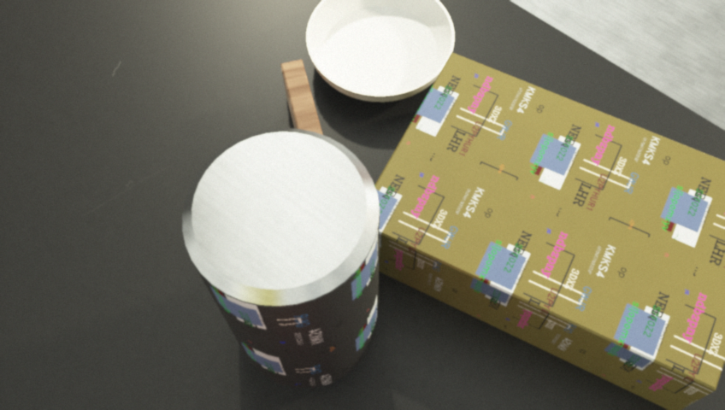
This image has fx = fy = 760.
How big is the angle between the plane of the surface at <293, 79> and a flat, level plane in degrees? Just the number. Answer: 0
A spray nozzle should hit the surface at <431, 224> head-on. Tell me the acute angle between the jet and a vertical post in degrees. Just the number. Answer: 0
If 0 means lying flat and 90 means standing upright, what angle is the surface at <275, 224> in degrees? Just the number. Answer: 0
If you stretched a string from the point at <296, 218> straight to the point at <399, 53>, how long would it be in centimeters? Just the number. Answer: 20.0
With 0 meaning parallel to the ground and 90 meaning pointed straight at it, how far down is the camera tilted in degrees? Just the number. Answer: 64
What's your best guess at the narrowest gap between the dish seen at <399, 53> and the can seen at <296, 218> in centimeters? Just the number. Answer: 8.6
